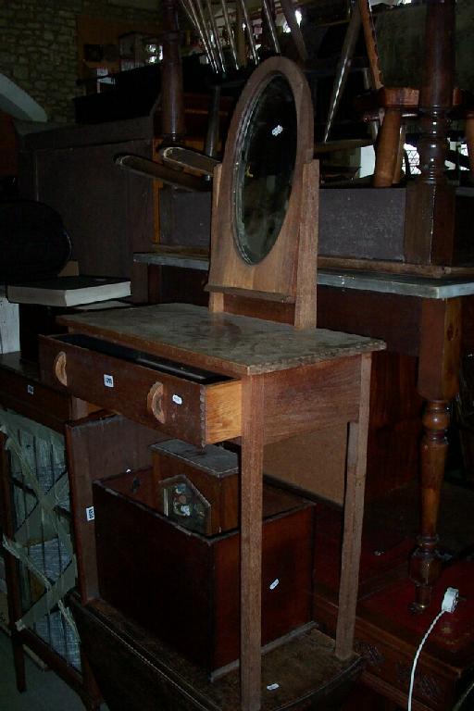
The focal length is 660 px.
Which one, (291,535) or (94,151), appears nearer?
(291,535)

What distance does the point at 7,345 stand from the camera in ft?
7.61

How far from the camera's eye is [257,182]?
1.47 metres

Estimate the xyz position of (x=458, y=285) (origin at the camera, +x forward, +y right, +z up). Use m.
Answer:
(1.30, 0.43, 0.14)

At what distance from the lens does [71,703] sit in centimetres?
216

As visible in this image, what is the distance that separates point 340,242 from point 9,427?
121 cm

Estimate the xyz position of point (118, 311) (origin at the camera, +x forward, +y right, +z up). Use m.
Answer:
(1.62, -0.29, 0.11)

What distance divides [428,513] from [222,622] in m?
0.49

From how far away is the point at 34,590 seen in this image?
2172mm

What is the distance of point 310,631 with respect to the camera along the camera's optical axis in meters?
1.53

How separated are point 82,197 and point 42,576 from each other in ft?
4.42

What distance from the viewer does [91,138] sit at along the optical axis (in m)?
2.42

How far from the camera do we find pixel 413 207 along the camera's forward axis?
1.38m

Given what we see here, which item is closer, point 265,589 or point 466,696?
point 466,696

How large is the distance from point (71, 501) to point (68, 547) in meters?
0.35

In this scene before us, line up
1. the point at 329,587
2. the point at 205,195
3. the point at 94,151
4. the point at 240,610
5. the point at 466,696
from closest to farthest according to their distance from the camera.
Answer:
1. the point at 466,696
2. the point at 240,610
3. the point at 329,587
4. the point at 205,195
5. the point at 94,151

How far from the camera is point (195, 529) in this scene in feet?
5.55

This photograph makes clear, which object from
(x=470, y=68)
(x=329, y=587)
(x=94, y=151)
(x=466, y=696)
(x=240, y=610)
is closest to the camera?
(x=466, y=696)

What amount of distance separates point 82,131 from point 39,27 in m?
6.37

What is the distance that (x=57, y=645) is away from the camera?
6.75 ft

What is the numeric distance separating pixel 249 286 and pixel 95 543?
763 millimetres

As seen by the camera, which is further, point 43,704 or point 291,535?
point 43,704

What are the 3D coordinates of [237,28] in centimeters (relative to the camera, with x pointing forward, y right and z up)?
(273, 0, 135)
